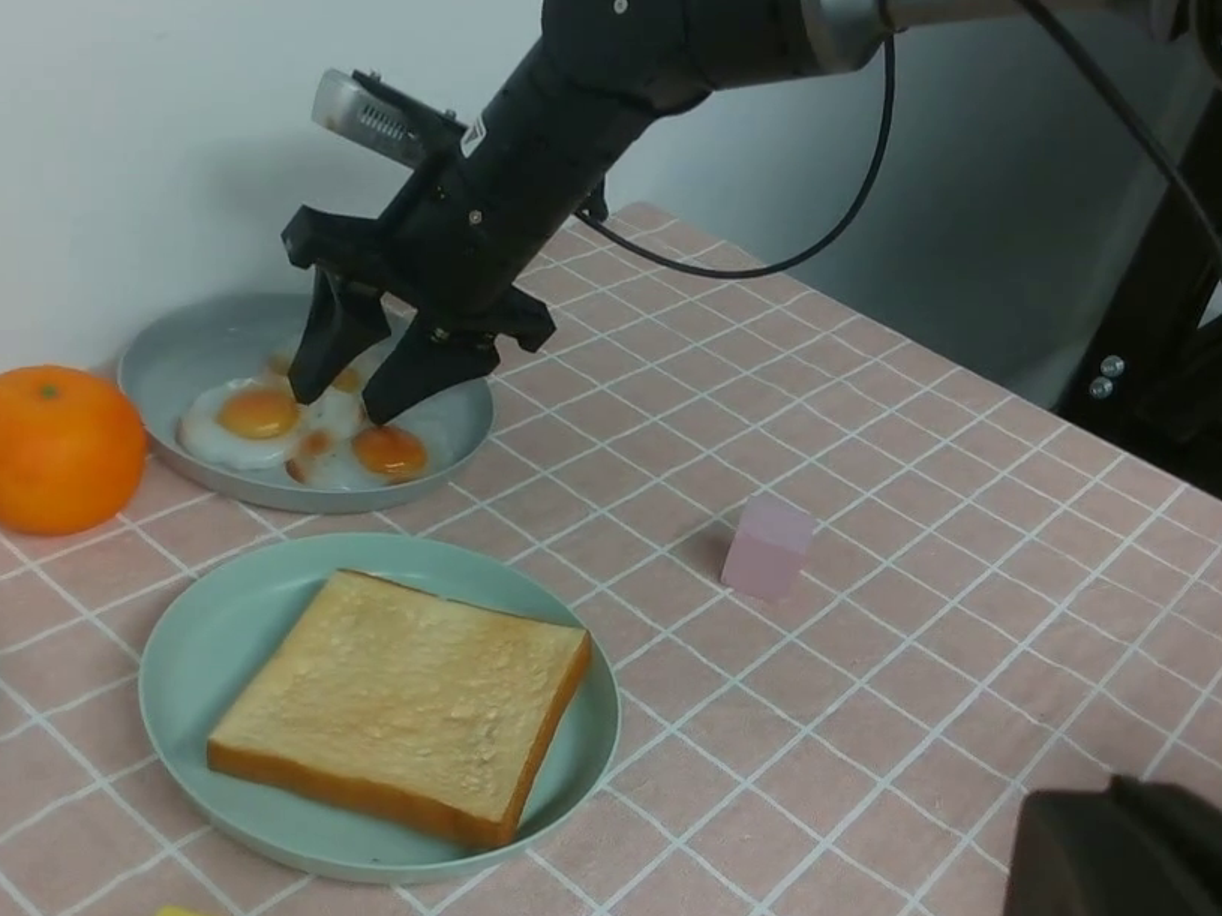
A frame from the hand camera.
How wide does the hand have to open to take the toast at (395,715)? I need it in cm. about 11.7 cm
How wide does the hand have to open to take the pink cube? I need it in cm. about 3.7 cm
